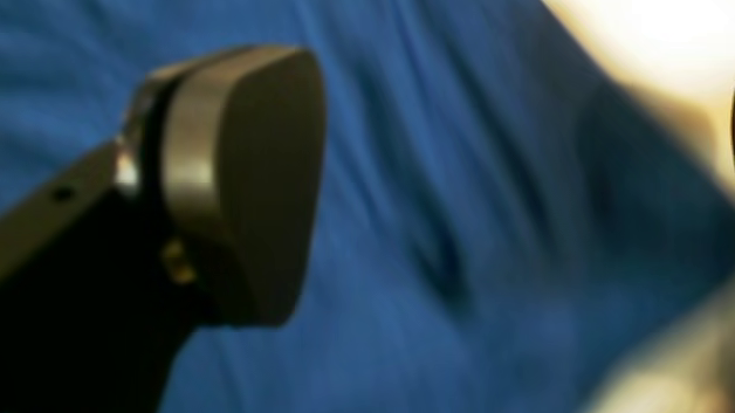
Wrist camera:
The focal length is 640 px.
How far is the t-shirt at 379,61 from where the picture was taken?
0.216 metres

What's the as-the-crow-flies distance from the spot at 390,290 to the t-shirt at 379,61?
0.078 metres

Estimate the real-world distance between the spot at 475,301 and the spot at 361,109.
0.075 metres

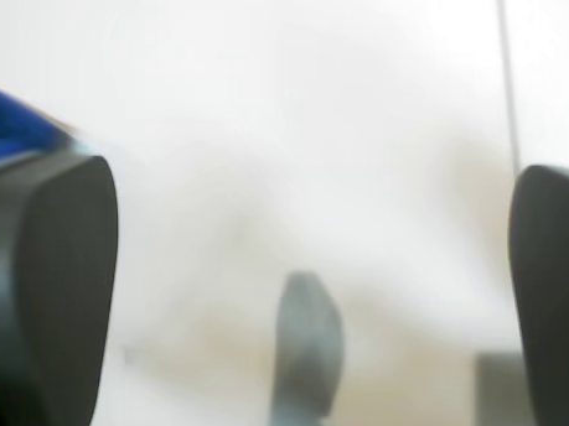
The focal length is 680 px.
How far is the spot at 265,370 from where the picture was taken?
0.232 metres

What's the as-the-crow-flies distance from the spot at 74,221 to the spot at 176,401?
0.168 metres

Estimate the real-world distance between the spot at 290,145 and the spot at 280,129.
0.006 metres

